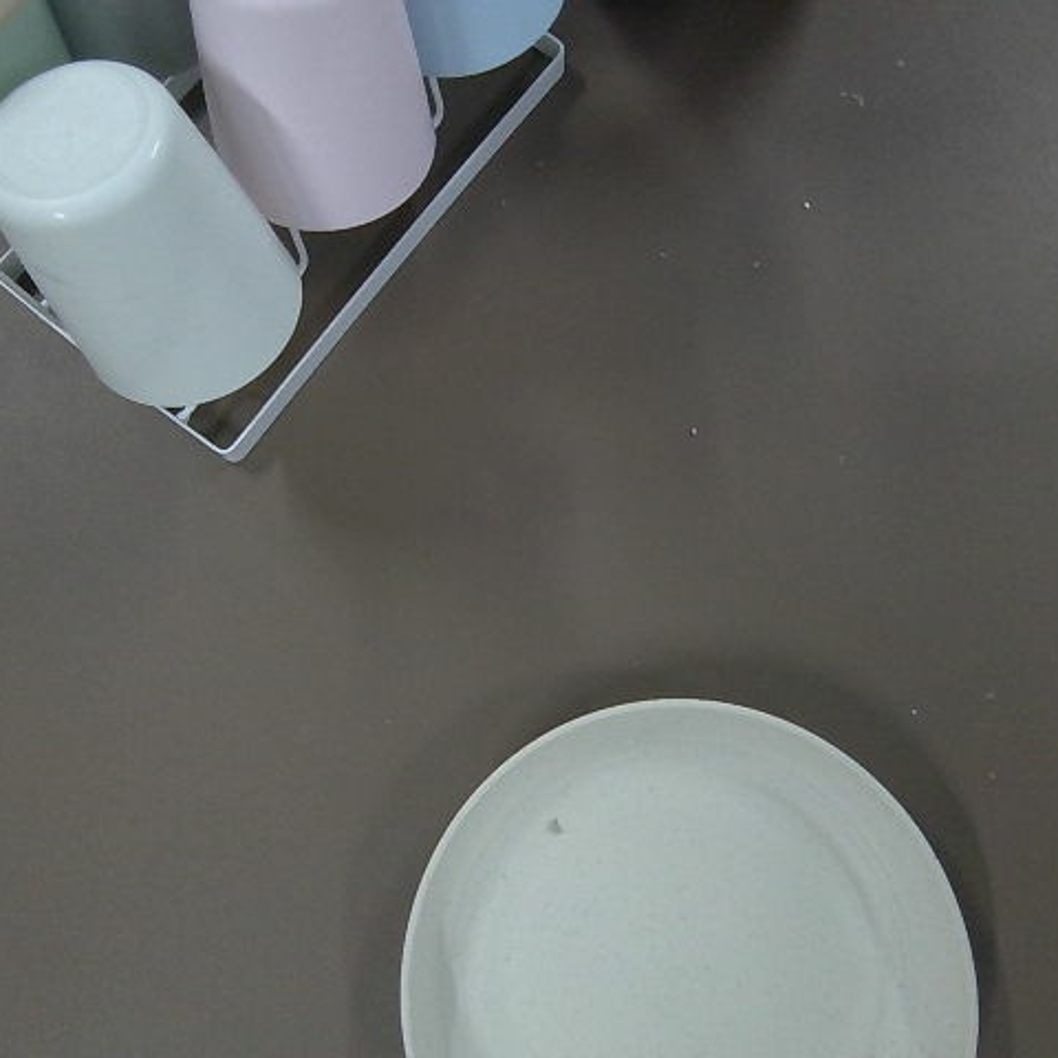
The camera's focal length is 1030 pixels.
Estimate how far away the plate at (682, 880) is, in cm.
36.8
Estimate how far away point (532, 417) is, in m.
0.423
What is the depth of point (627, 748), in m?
0.386
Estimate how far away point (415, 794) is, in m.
0.396
